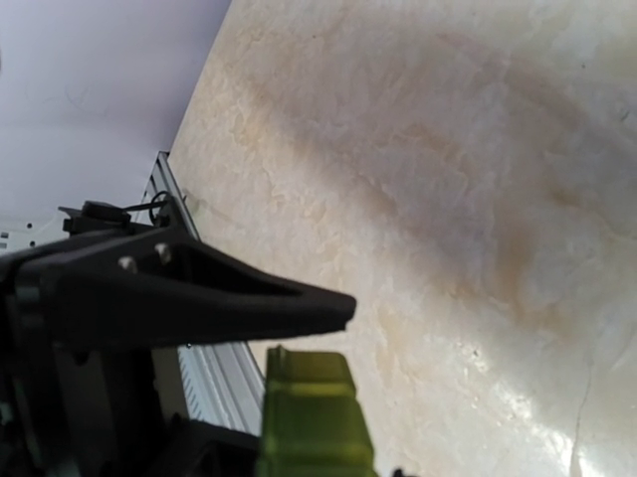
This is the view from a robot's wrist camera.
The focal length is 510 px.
- distance camera the point at (518, 36)
(in mm)
- Roughly 261 millimetres
- which one is more distant the point at (240, 82) or the point at (536, 342)
- The point at (240, 82)
- how far away is the point at (329, 37) from the point at (468, 21)
(in mm)
- Roughly 155 millimetres
- Which is nearer to the camera, would you say: the point at (329, 37) or the point at (468, 21)?
- The point at (468, 21)
- Distance between the point at (518, 36) and the point at (240, 82) please
(in mm)
- Roughly 360 millimetres
- Quick check: how far is the point at (155, 15) from the point at (99, 160) in mm?
- Roughly 238 millimetres
